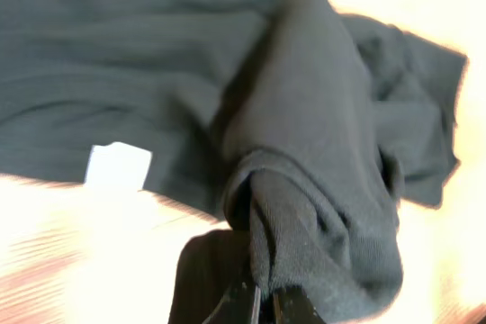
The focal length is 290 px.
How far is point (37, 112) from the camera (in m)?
0.202
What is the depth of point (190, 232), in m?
0.246
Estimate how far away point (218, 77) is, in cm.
25.7
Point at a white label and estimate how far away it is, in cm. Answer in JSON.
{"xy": [119, 161], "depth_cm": 22.4}
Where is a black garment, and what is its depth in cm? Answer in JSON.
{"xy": [289, 67], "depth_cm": 22.9}
